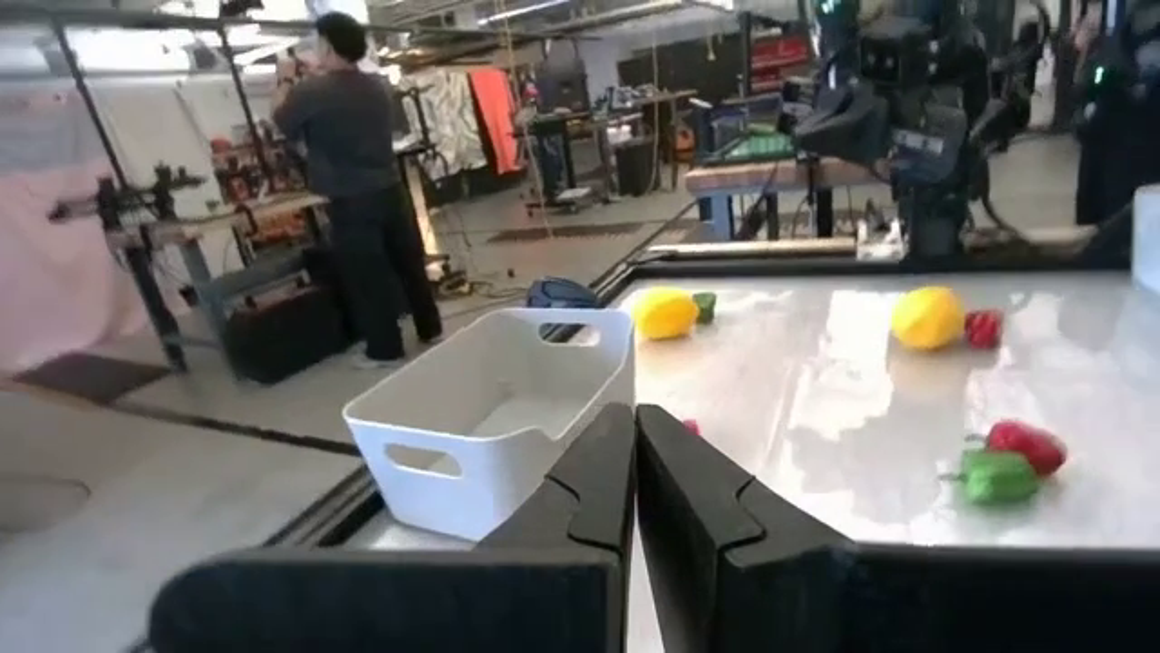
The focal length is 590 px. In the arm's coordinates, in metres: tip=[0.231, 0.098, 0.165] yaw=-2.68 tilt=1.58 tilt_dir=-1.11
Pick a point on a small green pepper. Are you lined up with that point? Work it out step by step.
Small green pepper: at (997, 472)
Where the gripper would land, going straight down: below the image
Error right in the image ≈ 0.190 m
Error up in the image ≈ 0.173 m
Image right, in the arm's axes = (cos(yaw), sin(yaw)) = (cos(-2.68), sin(-2.68)) = (-0.895, -0.445)
Image up, in the arm's axes = (-sin(yaw), cos(yaw)) = (0.445, -0.895)
Move = error right · image right + error up · image up = 0.190 · (-0.895, -0.445) + 0.173 · (0.445, -0.895) = (-0.093, -0.239) m
Goal = tip + move = (0.231, 0.098) + (-0.093, -0.239) = (0.138, -0.141) m
Distance to move = √((-0.093)² + (-0.239)²) = 0.256 m
Lined up (within 0.02 m)? 0.256 ≥ 0.02, so no
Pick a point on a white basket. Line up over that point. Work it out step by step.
White basket: at (490, 450)
Where the gripper would land, going straight down: below the image
Error right in the image ≈ -0.075 m
Error up in the image ≈ 0.170 m
Image right, in the arm's axes = (cos(yaw), sin(yaw)) = (cos(-2.68), sin(-2.68)) = (-0.895, -0.445)
Image up, in the arm's axes = (-sin(yaw), cos(yaw)) = (0.445, -0.895)
Move = error right · image right + error up · image up = -0.075 · (-0.895, -0.445) + 0.170 · (0.445, -0.895) = (0.143, -0.119) m
Goal = tip + move = (0.231, 0.098) + (0.143, -0.119) = (0.374, -0.021) m
Distance to move = √(0.143² + (-0.119)²) = 0.186 m
Already lined up (within 0.02 m)? 0.186 ≥ 0.02, so no
